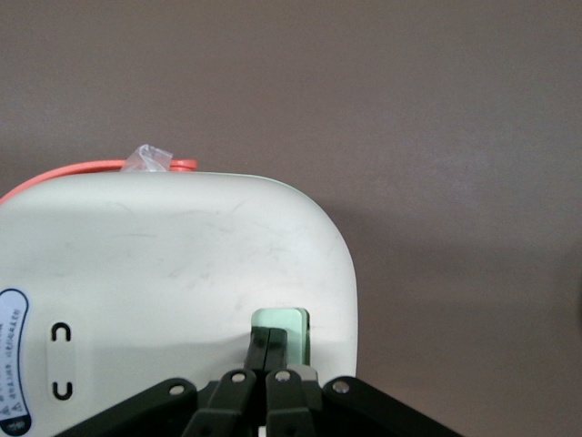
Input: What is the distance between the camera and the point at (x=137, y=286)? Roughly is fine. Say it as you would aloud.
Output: Fifteen centimetres
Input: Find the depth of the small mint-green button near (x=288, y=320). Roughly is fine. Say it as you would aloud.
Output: Fifteen centimetres
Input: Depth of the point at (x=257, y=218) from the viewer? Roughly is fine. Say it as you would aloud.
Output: Fifteen centimetres
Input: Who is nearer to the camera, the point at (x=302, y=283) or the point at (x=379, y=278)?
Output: The point at (x=302, y=283)
